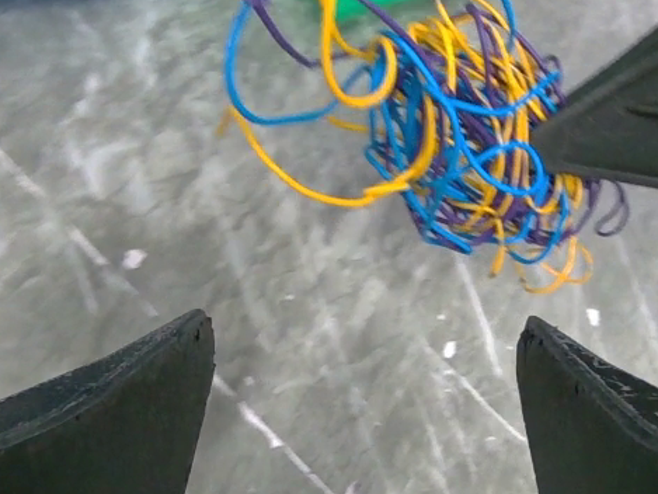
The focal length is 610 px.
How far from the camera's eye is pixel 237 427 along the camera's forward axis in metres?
0.225

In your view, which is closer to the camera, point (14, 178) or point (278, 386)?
point (14, 178)

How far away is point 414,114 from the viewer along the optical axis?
17.5 cm

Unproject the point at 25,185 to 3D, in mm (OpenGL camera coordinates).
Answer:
(-100, 20, -211)

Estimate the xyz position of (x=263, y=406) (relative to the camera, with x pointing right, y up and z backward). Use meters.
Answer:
(-0.024, -0.060, -0.231)

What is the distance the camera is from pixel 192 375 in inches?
5.32

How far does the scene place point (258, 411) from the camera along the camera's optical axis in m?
0.230

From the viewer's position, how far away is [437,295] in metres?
0.280

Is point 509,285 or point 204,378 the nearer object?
point 204,378

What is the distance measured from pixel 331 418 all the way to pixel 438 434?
0.176 feet

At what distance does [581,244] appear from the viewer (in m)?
0.336

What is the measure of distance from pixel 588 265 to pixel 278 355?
0.197 m

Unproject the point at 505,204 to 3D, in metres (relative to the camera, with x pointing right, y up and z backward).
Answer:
(0.057, 0.014, -0.190)

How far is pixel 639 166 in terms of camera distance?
0.189m

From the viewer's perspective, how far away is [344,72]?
28.2 centimetres

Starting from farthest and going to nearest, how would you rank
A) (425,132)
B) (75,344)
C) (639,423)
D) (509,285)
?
(509,285) > (75,344) > (425,132) > (639,423)

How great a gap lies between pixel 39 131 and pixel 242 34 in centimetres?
9.2

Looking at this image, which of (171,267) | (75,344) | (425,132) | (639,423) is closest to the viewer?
(639,423)

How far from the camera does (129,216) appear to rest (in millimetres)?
224

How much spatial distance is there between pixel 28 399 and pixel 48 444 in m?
0.017

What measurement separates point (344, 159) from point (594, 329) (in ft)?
0.571

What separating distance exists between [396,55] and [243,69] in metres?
0.106

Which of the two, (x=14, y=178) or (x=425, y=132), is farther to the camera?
(x=14, y=178)
